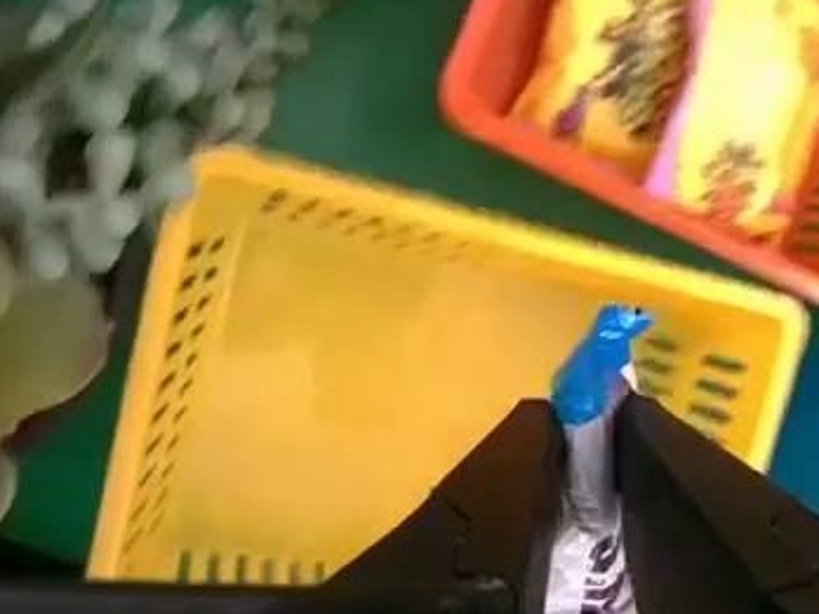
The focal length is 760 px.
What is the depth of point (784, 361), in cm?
19.4
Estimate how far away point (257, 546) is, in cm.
20.7
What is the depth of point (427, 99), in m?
0.211
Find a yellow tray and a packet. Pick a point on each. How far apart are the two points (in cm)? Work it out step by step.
Yellow tray: pixel (368, 314), depth: about 21.2 cm
Packet: pixel (603, 88), depth: about 20.4 cm
Gap in the image plane: about 8.8 cm
Depth gap = 21.2 - 20.4 = 0.8 cm
Total distance = sqrt(gap in the image plane^2 + depth gap^2) = sqrt(8.8^2 + 0.8^2) = 8.8 cm
